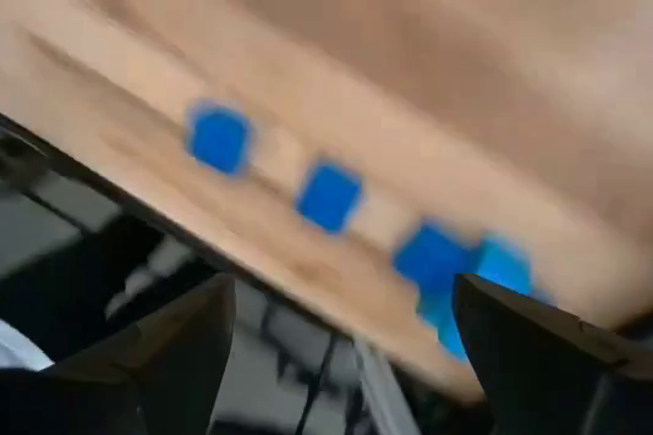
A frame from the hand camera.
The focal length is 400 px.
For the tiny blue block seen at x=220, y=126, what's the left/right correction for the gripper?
6.7cm left
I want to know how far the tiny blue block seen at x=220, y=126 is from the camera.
24.5cm
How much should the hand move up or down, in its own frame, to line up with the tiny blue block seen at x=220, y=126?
2.4cm up
